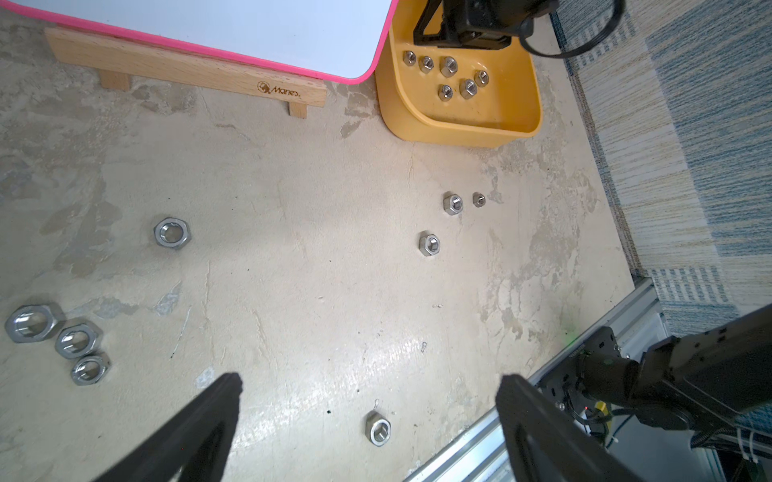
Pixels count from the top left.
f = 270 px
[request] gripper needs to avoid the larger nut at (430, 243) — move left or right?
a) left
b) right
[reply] a
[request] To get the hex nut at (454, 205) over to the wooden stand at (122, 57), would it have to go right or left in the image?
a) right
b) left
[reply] b
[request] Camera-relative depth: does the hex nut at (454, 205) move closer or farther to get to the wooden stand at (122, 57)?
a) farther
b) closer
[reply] b
